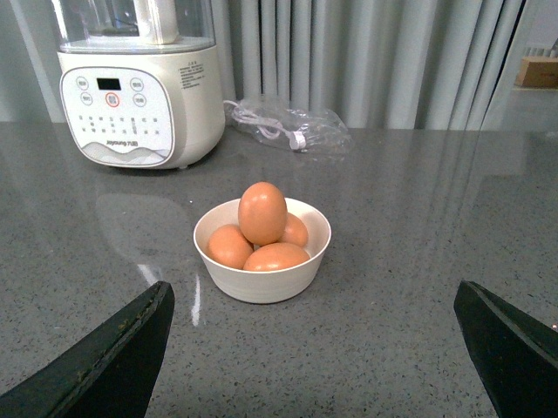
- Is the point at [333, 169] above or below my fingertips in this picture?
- In the picture, the point at [333, 169] is above the fingertips.
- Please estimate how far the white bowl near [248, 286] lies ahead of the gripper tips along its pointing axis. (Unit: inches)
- The white bowl near [248, 286]: 5.1 inches.
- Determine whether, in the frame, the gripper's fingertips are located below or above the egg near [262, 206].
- The gripper's fingertips appear below the egg near [262, 206] in the frame.
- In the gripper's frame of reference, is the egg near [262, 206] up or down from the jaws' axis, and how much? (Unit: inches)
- Move the gripper 2.6 inches down.
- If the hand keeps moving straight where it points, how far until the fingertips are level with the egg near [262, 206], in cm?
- 17.1 centimeters or so.
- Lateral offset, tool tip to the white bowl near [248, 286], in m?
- My estimate is 0.032 meters to the left.
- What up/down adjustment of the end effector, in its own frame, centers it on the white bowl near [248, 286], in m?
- It's 0.115 meters down.
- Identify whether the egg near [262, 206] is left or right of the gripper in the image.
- Easy: left.
